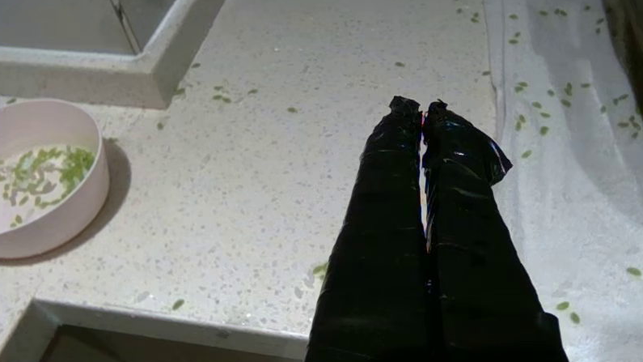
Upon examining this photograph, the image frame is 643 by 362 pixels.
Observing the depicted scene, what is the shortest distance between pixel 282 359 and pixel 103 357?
0.17 meters

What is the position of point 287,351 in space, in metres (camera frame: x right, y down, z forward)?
(-0.020, 0.108, 0.340)

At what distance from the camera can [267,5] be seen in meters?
0.54

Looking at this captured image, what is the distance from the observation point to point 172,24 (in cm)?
46.0

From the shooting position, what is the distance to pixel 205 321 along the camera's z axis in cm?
33.7

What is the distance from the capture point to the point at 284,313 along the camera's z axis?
1.096 ft

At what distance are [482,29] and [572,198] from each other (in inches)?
8.10

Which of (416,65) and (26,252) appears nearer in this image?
(26,252)

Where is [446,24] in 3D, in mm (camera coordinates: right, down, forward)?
(122, -152, 498)

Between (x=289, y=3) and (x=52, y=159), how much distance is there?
0.873ft

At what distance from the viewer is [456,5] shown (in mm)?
515

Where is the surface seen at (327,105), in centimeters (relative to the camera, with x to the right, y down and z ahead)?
(0.6, -6.3, 44.3)

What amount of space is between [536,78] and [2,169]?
1.408 feet

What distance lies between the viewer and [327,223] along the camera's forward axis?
0.37 meters

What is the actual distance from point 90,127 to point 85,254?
9.1cm

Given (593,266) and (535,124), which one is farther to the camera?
(535,124)

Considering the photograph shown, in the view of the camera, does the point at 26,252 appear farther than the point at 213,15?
No

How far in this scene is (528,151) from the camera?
15.25 inches

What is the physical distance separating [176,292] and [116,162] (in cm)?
13.0

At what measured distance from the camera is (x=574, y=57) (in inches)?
17.64

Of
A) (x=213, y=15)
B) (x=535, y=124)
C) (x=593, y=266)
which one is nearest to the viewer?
(x=593, y=266)

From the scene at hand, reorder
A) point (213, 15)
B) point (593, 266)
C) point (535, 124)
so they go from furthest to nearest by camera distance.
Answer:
1. point (213, 15)
2. point (535, 124)
3. point (593, 266)

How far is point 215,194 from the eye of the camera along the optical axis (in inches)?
15.55
